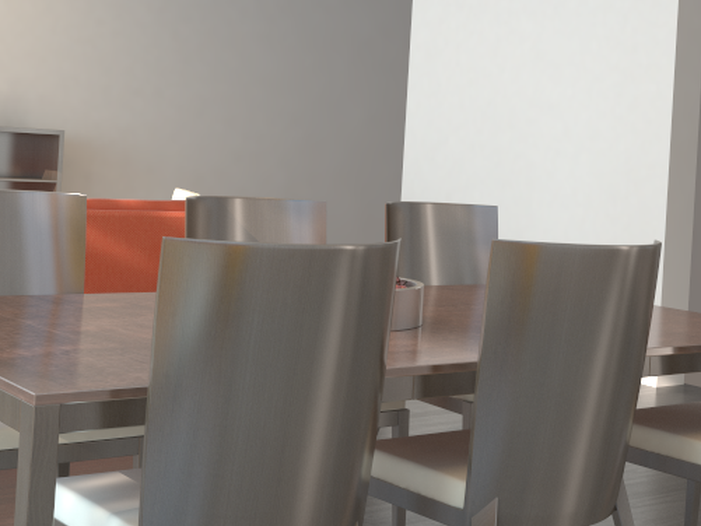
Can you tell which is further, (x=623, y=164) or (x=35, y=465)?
(x=623, y=164)

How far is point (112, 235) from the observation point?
5.55 meters

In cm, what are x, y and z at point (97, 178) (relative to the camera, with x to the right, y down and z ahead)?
(-215, -73, 1066)

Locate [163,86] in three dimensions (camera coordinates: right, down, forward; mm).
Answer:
(-1643, -1556, 10909)

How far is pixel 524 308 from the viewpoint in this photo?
239cm

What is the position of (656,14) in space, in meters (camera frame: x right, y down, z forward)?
(1.61, -1.30, 6.36)

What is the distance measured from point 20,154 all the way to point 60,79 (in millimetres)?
750

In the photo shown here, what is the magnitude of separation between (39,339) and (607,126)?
468 centimetres

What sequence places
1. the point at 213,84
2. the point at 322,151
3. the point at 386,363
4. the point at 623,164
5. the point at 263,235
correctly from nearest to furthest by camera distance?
the point at 386,363, the point at 263,235, the point at 623,164, the point at 213,84, the point at 322,151

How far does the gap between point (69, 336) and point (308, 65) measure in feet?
30.8

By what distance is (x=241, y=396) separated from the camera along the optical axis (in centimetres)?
201

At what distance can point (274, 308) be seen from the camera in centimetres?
199

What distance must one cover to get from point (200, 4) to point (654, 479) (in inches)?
299

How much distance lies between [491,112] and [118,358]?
17.5 ft

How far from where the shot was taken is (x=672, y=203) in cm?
635

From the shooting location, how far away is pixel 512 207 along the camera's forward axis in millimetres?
7282

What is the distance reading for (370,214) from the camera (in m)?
12.3

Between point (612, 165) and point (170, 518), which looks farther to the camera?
point (612, 165)

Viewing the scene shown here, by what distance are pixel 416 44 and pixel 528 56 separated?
3.54ft

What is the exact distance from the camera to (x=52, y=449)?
6.64ft

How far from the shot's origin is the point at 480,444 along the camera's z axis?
8.04ft

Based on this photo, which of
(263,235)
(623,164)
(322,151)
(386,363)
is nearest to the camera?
(386,363)
